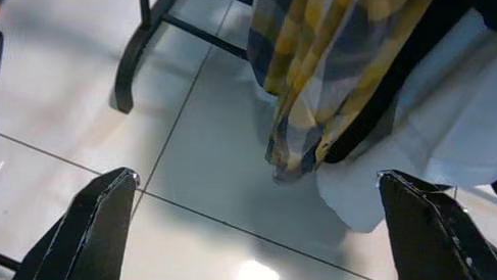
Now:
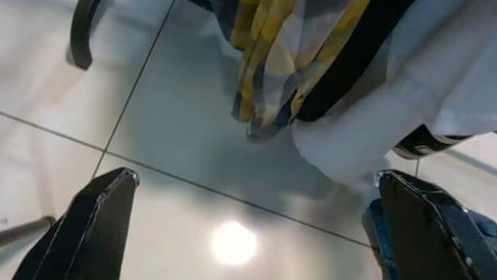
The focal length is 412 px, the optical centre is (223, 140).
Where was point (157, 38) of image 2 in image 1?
[194, 84]
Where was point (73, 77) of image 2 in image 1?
[116, 120]
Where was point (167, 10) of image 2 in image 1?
[204, 58]
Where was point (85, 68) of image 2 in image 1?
[126, 113]
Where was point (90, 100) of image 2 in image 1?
[130, 142]
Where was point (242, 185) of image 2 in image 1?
[273, 227]
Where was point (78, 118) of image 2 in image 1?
[118, 159]
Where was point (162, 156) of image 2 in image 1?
[197, 198]
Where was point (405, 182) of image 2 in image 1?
on the gripper
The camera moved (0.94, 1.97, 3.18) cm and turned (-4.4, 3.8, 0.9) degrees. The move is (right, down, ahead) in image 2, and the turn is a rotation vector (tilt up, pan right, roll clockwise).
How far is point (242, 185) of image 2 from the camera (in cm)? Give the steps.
Same point in image 1: (273, 227)
Lens distortion: small
With the camera's turn undone = (273, 227) rotated by (4.4, -3.8, -0.9) degrees = (246, 193)
Shift in y = 193 - 185 = 8 px, too small to triangulate
Depth: about 72.7 cm
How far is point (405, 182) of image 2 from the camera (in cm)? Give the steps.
Same point in image 1: it moves with the camera, so can't triangulate
Depth: about 10.1 cm
